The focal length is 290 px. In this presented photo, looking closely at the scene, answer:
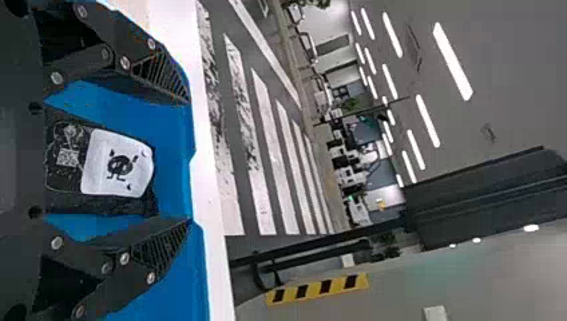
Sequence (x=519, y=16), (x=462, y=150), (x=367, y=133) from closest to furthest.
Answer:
1. (x=519, y=16)
2. (x=462, y=150)
3. (x=367, y=133)

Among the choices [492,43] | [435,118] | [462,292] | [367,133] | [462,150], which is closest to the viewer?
[462,292]

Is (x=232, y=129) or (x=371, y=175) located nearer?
(x=232, y=129)

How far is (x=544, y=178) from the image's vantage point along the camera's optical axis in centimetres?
131.1

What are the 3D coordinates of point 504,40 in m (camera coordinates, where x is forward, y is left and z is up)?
(2.922, -2.201, 1.203)

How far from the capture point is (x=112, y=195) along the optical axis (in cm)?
26.9

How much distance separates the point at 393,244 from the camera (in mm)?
11110

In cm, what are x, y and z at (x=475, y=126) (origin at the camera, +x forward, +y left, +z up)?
(415.2, -269.9, 47.3)

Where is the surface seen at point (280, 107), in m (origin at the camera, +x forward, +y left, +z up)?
(4.935, 0.133, 0.874)

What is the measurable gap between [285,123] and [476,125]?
286.2cm

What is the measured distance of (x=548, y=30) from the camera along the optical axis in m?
2.344

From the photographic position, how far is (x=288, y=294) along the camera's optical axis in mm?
2234

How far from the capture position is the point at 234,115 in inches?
111.69

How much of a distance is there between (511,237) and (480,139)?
260.1 centimetres

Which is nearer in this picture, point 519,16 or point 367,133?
point 519,16

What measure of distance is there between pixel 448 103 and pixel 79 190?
18.229 ft

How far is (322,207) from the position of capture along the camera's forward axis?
5888mm

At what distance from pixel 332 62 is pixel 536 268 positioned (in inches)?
303.77

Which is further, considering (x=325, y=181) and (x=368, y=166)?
(x=368, y=166)

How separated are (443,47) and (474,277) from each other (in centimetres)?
358.1

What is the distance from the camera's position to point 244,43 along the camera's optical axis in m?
3.979

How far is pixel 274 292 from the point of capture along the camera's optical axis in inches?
90.15

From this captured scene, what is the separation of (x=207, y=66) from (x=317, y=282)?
6.677ft
